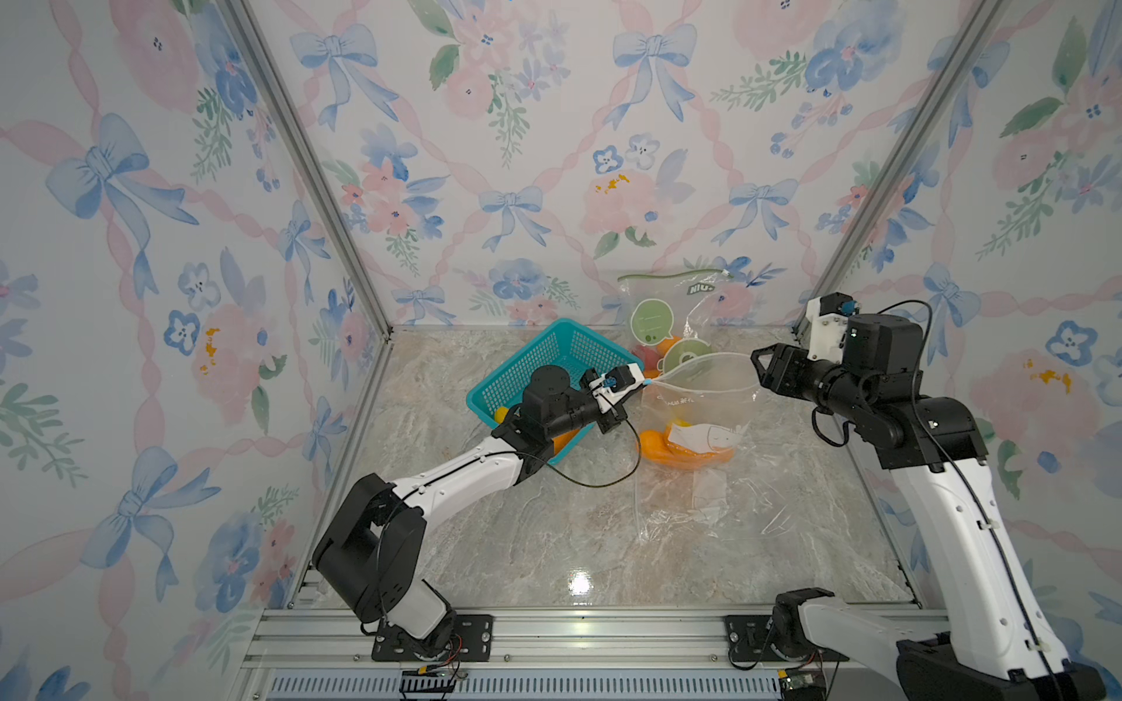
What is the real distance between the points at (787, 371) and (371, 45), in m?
0.86
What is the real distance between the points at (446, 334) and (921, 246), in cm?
110.0
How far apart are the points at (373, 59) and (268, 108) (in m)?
0.21
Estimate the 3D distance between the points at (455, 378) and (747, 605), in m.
0.81
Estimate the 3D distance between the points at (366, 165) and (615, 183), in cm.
52.8
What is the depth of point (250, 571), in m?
0.75
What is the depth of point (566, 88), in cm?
81.1
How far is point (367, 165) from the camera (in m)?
0.91
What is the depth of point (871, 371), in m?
0.48
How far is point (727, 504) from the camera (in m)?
0.90
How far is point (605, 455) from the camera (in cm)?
98.5
